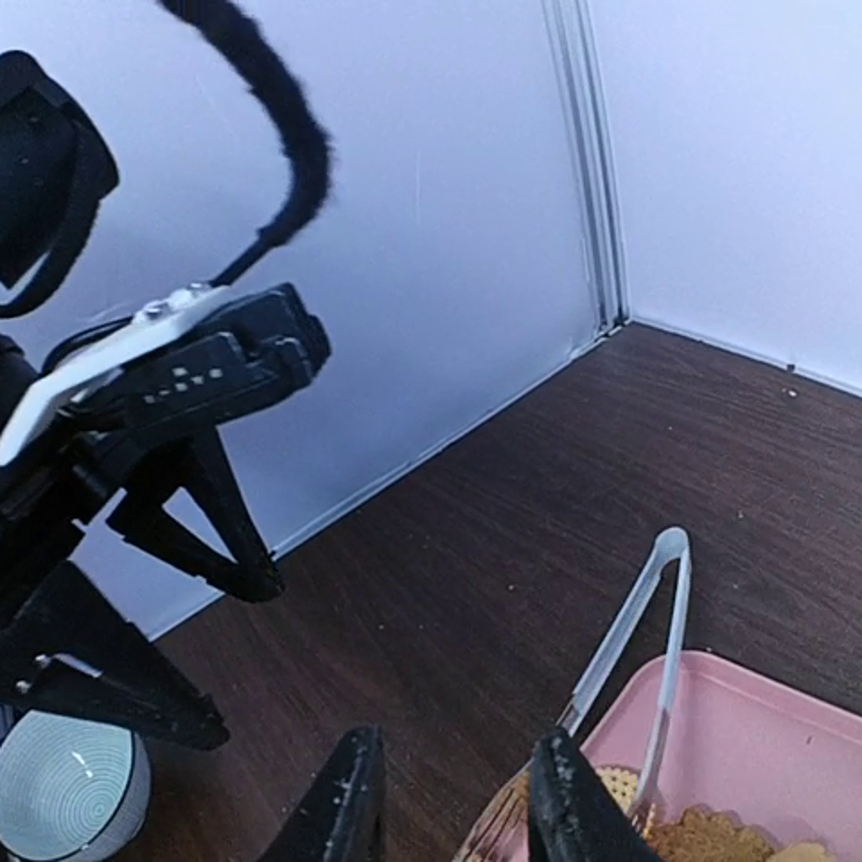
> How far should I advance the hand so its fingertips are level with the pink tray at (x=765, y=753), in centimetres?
9.6
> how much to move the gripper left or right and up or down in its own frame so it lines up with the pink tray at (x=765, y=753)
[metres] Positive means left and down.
[-0.156, 0.159]
